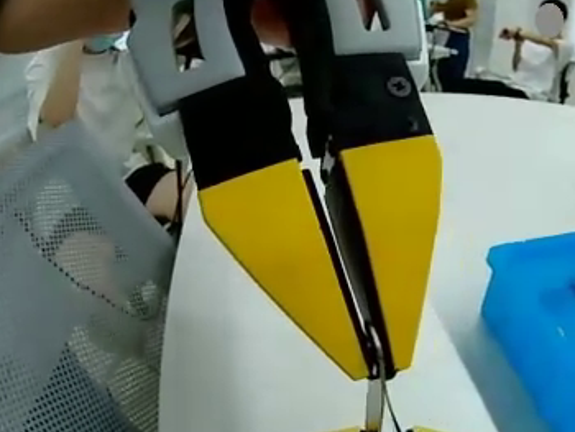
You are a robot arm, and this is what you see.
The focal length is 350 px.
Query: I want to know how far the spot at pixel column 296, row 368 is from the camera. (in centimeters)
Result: 19.3 centimeters
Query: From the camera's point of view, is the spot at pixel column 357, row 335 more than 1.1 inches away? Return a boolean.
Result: true
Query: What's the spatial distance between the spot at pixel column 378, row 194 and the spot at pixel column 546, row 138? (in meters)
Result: 0.615 meters
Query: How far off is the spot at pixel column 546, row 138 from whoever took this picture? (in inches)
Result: 19.0 inches
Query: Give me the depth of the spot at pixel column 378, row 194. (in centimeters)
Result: 6.6 centimeters
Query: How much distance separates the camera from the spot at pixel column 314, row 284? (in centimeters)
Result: 6.6 centimeters
